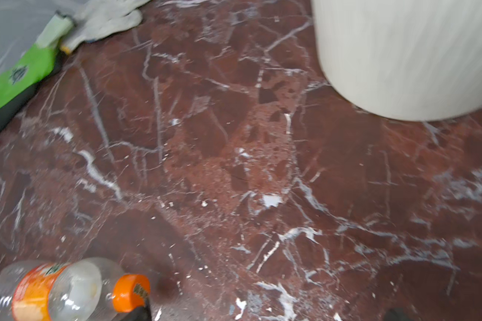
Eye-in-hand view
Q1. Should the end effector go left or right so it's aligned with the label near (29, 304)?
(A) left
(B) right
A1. (A)

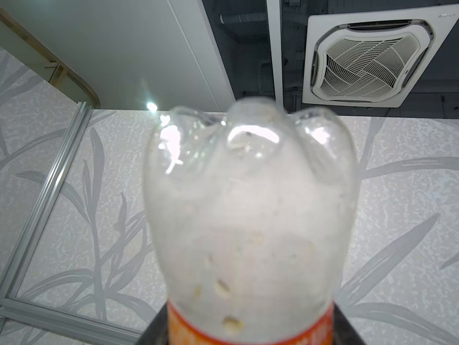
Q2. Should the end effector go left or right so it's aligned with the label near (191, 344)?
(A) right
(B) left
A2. (B)

